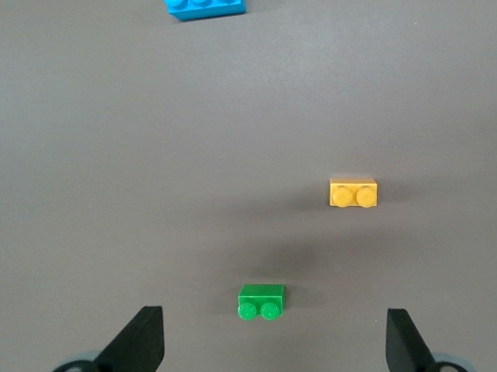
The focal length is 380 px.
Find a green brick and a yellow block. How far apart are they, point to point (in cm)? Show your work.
Green brick: pixel (263, 302), depth ≈ 53.3 cm
Yellow block: pixel (353, 193), depth ≈ 50.2 cm
Difference in the image plane ≈ 19.7 cm
Depth difference = 53.3 - 50.2 = 3.1 cm
Total distance = sqrt(difference in the image plane^2 + depth difference^2) = sqrt(19.7^2 + 3.1^2) = 19.9 cm
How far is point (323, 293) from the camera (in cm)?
57.1
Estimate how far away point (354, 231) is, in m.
0.55
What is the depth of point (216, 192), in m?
0.55
